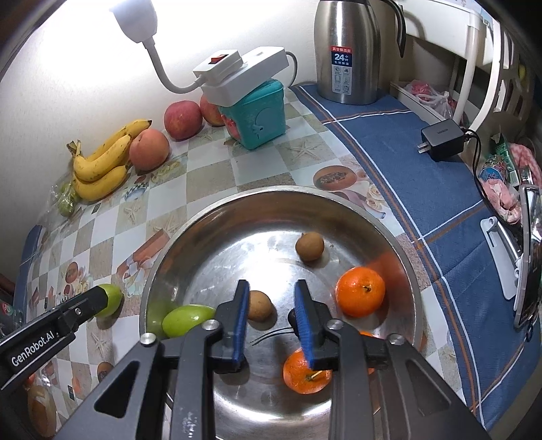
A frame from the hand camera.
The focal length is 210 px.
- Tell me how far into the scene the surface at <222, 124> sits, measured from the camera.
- 323mm
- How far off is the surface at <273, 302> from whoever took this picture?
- 176mm
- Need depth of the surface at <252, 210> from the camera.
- 201mm
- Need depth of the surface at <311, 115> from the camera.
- 306mm
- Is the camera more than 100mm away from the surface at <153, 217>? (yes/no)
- Yes
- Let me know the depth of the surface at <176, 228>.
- 231mm
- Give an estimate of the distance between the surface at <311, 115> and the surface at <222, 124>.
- 155mm
